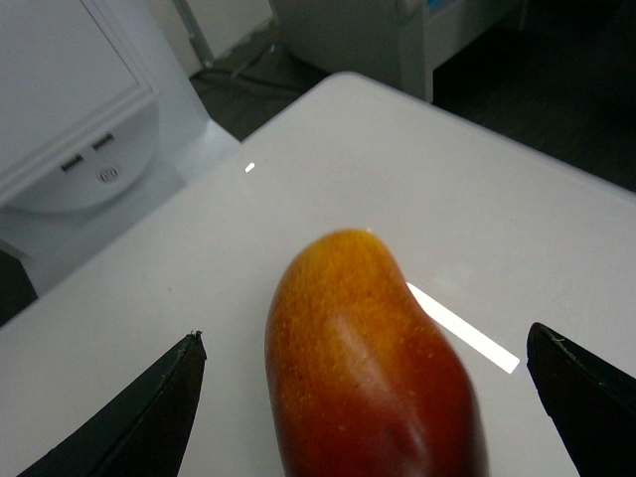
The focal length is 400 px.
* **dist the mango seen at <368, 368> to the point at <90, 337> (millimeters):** 169
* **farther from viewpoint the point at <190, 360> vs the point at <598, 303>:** point at <598, 303>
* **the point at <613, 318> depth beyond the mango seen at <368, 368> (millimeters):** 48
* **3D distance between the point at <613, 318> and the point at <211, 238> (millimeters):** 196
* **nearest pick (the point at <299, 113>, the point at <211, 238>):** point at <211, 238>
